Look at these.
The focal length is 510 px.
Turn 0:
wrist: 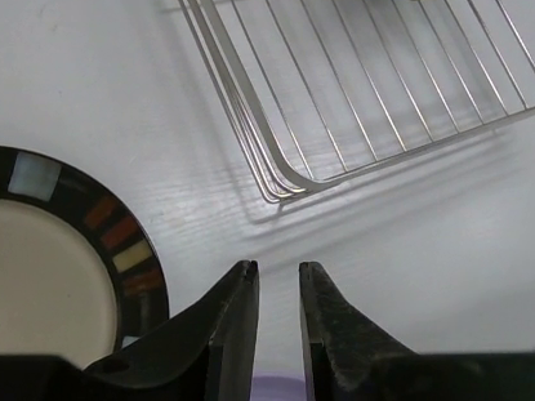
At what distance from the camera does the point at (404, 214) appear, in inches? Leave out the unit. 16.5
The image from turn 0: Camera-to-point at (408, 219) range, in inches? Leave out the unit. 16.5
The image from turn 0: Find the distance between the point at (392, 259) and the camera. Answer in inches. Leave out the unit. 15.9
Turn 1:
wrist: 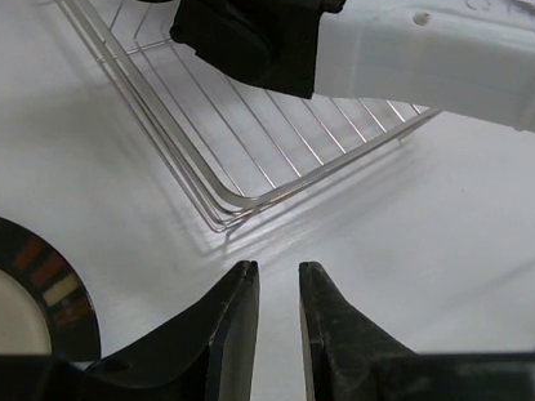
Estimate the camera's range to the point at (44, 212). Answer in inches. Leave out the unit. 15.9
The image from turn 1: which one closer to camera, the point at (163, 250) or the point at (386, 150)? point at (163, 250)
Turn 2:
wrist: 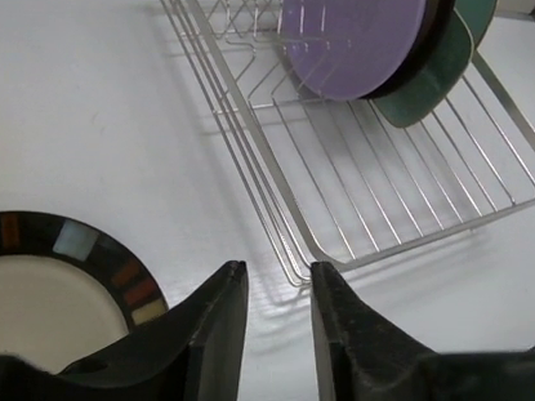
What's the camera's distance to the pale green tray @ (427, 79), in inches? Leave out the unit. 19.4
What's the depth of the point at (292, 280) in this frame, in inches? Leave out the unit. 18.1
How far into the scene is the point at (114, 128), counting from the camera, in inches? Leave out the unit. 19.1
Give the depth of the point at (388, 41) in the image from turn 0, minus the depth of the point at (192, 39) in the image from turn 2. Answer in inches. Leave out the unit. -2.9
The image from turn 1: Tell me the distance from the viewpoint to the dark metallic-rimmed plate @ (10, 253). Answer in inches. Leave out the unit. 14.4
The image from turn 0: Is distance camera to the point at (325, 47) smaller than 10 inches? no
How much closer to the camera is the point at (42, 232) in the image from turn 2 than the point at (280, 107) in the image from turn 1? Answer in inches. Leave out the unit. 5.0
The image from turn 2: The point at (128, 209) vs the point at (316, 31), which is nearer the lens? point at (128, 209)
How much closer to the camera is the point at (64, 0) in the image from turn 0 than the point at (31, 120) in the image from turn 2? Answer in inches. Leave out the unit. 2.5
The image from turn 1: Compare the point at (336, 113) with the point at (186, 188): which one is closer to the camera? point at (186, 188)
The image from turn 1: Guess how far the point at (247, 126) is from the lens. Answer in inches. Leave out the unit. 19.6
